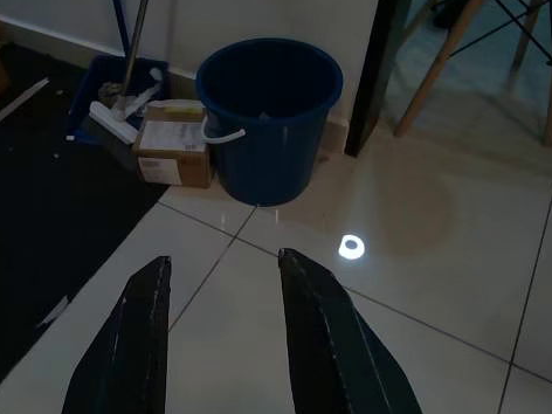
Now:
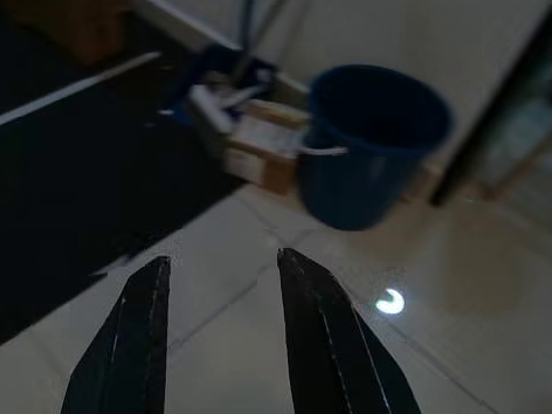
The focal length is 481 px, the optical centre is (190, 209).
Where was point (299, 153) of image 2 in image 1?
[207, 145]
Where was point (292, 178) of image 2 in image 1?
[209, 169]
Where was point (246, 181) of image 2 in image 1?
[166, 185]
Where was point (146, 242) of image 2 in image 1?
[83, 277]
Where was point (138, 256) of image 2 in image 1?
[77, 295]
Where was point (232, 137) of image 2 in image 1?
[138, 146]
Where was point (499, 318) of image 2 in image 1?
[438, 246]
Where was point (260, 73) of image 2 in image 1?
[152, 72]
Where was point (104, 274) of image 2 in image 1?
[51, 321]
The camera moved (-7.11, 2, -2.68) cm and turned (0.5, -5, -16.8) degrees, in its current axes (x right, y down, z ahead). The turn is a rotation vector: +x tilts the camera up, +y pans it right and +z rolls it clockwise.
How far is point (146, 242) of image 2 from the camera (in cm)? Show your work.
Same point in image 1: (83, 277)
Lens distortion: small
Without the rotation = (83, 277) rotated by (-0.5, 5, 16.8) degrees = (110, 253)
Disparity in x = 110 - 146 = -36 px
Pixels from centre = 110 - 190 = -80 px
Depth = (focal length * move right - pixels from centre * move ahead) / disparity = (481 * (-7.11) - (-80) * (-2.68)) / (-36) = (-3419.91 - 214.4) / (-36) = -3634.31 / (-36) = 101.0 cm
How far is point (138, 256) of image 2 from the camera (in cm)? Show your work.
Same point in image 1: (77, 295)
Lens distortion: small
Without the rotation = (77, 295) rotated by (-0.5, 5, 16.8) degrees = (100, 268)
Disparity in x = 100 - 138 = -38 px
Pixels from centre = 100 - 190 = -90 px
Depth = (focal length * move right - pixels from centre * move ahead) / disparity = (481 * (-7.11) - (-90) * (-2.68)) / (-38) = (-3419.91 - 241.2) / (-38) = -3661.11 / (-38) = 96.3 cm
